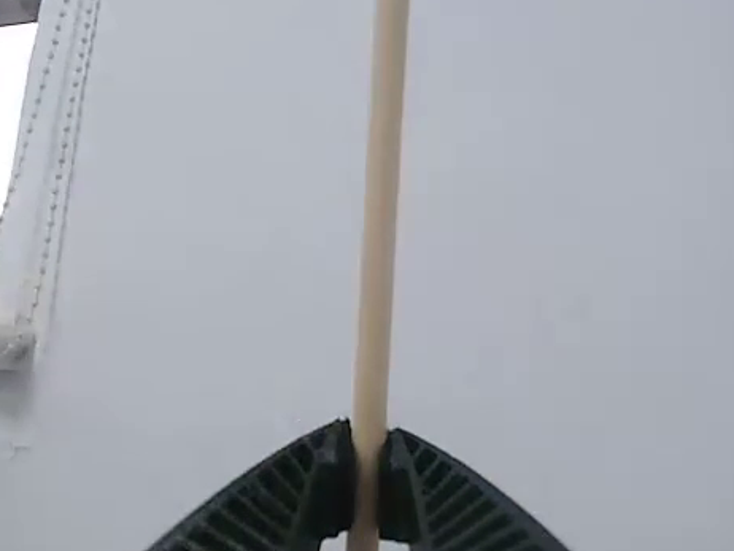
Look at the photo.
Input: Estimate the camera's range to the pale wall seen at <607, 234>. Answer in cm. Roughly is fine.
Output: 38
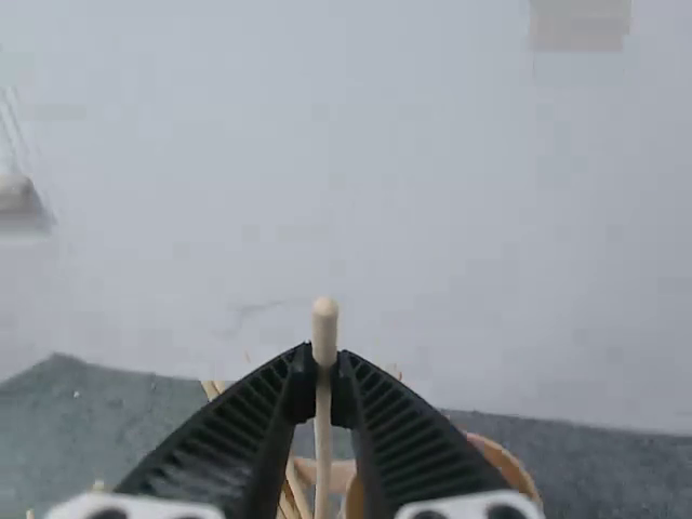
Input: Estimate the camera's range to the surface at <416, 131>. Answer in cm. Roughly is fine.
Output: 37
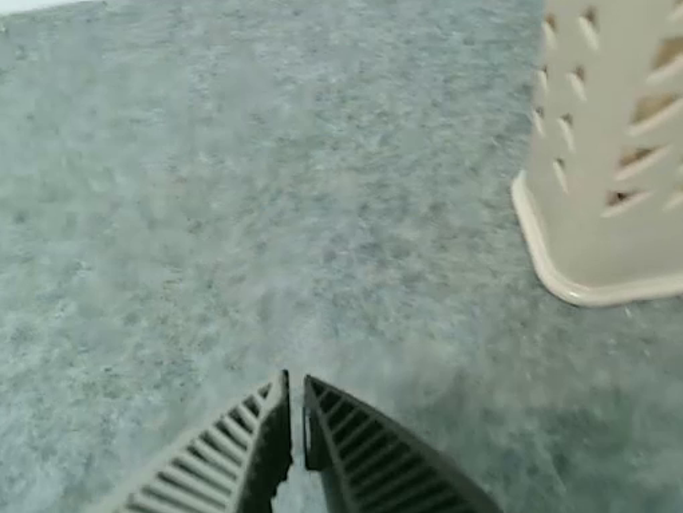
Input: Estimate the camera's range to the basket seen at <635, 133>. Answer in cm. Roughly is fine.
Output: 15
